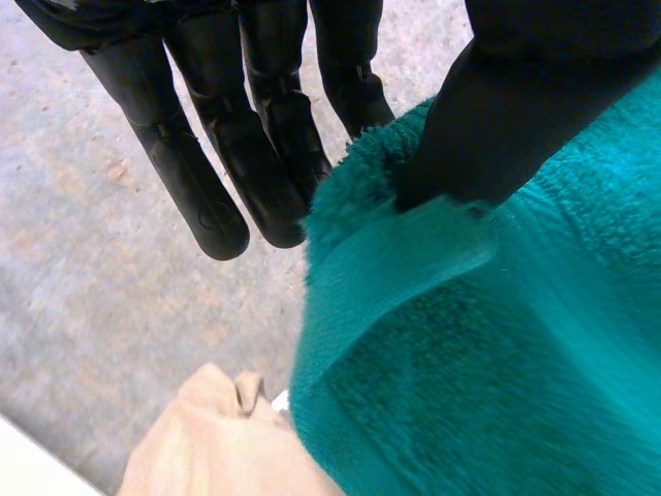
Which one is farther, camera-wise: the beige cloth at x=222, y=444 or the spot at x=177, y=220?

The spot at x=177, y=220.

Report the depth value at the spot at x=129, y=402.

It's about 58.2 cm away.

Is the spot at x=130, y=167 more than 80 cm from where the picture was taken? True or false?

False.

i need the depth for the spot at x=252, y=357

Depth: 63.4 cm.

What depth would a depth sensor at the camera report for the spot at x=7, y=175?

It's roughly 51.4 cm from the lens.

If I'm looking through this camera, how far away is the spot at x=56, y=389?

Close to 55.1 cm.

